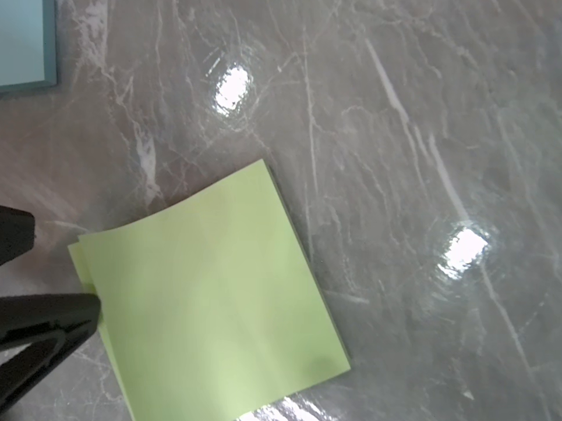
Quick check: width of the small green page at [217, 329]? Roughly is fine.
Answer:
Just about 8 cm.
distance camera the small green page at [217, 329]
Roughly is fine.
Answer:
Maybe 15 cm.
